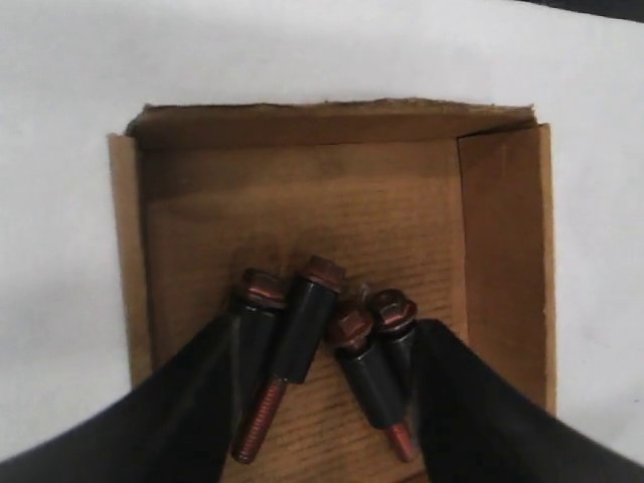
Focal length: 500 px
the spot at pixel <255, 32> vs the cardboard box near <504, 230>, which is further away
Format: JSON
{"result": "cardboard box near <504, 230>"}

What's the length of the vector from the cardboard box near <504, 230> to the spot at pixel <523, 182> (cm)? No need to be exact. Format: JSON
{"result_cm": 2}

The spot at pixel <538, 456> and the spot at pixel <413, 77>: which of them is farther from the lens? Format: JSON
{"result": "spot at pixel <413, 77>"}

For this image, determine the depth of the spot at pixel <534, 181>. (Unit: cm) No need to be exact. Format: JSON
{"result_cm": 20}

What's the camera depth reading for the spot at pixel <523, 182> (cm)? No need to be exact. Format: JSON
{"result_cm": 20}

